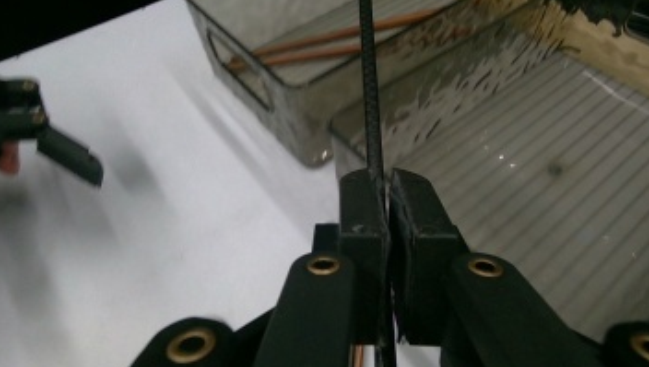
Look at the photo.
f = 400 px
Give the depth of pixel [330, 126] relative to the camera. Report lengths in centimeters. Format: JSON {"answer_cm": 20.0}
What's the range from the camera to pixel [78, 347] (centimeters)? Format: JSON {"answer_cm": 22.9}
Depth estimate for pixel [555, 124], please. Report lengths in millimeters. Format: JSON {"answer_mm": 285}
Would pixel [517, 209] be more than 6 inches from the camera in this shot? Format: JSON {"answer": true}
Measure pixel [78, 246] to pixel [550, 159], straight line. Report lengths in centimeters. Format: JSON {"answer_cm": 32.0}
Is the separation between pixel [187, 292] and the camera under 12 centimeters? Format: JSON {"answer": false}
